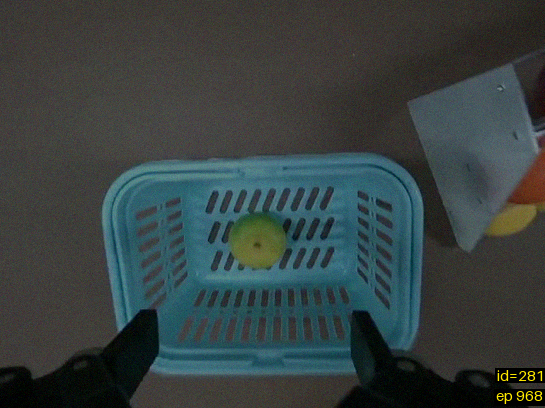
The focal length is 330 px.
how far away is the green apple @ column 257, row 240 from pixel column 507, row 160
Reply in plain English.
Roughly 29.3 cm in a straight line.
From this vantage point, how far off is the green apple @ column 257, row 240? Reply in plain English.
Depth: 44.8 cm.
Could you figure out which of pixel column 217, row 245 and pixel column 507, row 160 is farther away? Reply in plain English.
Pixel column 217, row 245, it's more distant.
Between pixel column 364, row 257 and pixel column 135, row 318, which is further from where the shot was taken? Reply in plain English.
Pixel column 364, row 257 is the farther one.
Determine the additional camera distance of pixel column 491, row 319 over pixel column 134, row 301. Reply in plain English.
It's 16.6 cm farther away.
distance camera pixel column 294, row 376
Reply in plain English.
55.8 cm.
